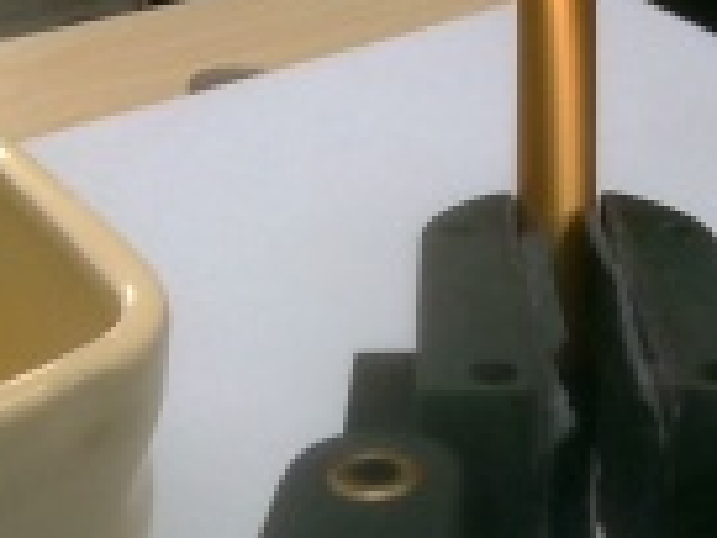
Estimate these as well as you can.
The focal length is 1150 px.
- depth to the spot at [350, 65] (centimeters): 48
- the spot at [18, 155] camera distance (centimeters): 18
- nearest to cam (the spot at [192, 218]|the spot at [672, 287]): spot at [672, 287]
